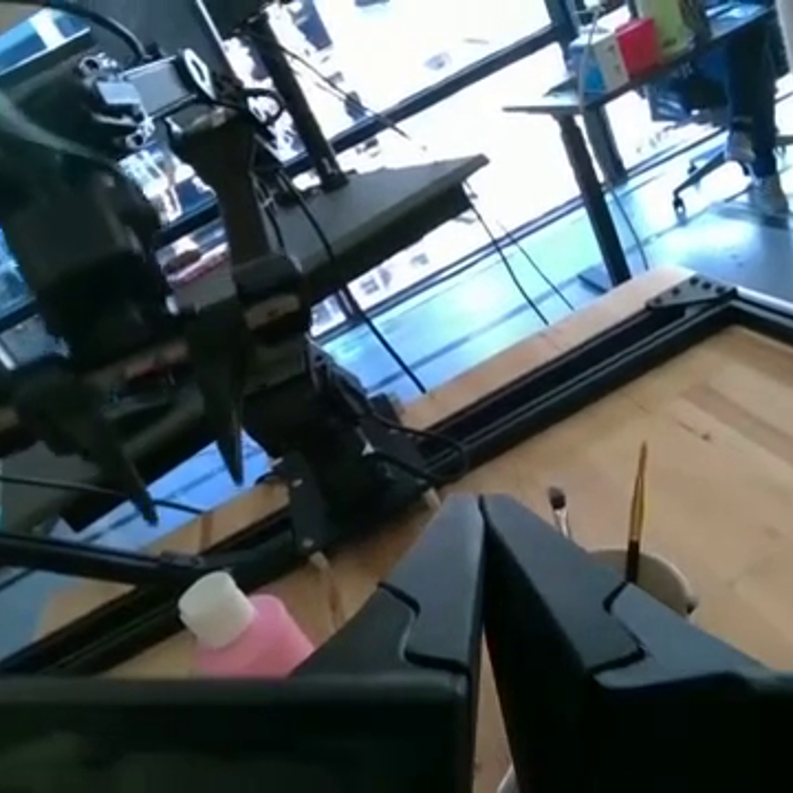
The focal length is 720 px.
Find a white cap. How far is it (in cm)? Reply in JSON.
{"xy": [214, 604], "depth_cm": 31.5}
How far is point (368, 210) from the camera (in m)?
1.019
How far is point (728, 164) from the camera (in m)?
3.150
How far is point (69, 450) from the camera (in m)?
0.344
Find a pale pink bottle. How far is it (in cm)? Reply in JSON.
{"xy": [254, 646], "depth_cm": 31.7}
